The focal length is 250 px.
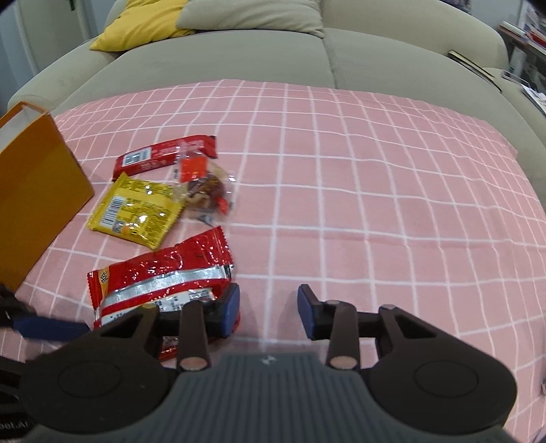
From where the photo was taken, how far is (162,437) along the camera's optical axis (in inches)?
1.24

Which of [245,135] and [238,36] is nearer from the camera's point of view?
[245,135]

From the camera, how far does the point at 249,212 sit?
0.710 feet

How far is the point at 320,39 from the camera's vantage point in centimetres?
58.1

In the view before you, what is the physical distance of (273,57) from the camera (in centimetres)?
45.1

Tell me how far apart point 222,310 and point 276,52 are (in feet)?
1.85

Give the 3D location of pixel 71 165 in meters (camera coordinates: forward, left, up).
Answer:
(0.190, 0.197, 0.064)

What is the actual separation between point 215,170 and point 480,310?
0.26 m

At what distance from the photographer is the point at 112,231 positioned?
0.643 ft

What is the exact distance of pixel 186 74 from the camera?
0.41m

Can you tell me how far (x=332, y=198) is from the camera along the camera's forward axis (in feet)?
0.73

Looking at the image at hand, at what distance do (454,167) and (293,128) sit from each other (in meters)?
0.21

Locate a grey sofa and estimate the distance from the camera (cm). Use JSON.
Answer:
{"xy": [238, 51], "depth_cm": 46.9}

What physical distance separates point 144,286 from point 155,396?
0.352 ft

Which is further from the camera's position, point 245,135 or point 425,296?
point 245,135

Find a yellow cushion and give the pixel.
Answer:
[143,24]

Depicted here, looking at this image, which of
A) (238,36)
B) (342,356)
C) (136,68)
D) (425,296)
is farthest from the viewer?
(238,36)

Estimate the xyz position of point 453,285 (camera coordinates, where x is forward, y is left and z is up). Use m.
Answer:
(0.173, -0.156, -0.047)

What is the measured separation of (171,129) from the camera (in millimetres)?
289
